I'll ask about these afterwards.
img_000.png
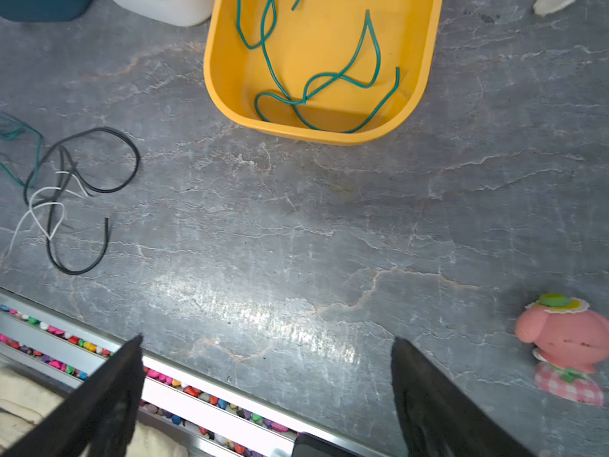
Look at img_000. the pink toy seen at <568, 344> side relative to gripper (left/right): right
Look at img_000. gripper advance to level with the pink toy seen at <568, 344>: 2.5 inches
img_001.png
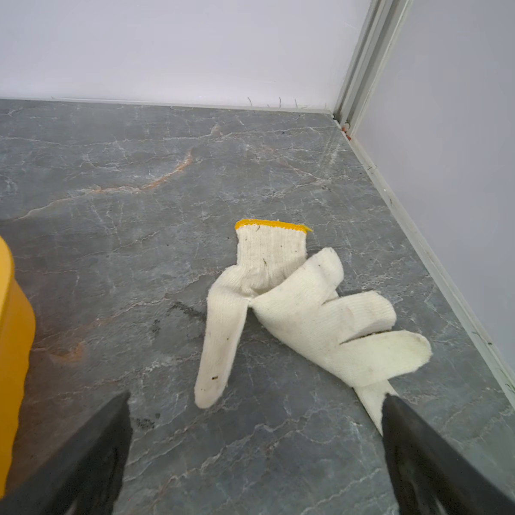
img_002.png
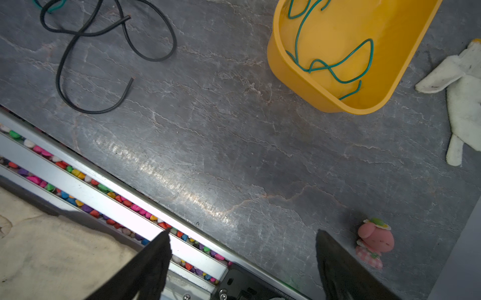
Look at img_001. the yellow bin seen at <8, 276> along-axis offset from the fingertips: 2.5 inches
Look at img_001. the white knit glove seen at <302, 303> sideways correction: 1.5 inches to the right
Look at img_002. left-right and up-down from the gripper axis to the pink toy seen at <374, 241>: 7.4 inches to the right, 5.3 inches down
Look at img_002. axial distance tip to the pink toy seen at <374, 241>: 3.6 inches
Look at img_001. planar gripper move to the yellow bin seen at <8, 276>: 4.8 inches to the left, 0.4 inches up
